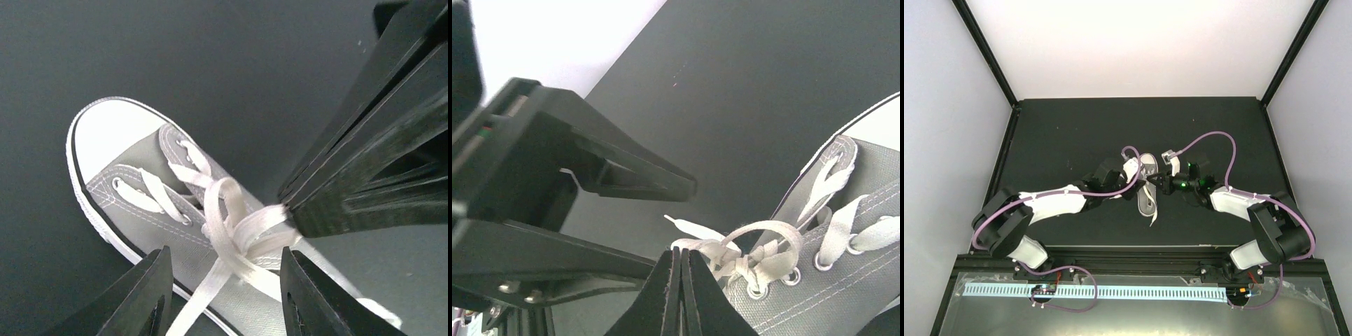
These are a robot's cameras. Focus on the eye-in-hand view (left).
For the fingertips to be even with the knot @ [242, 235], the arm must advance 0.02m.
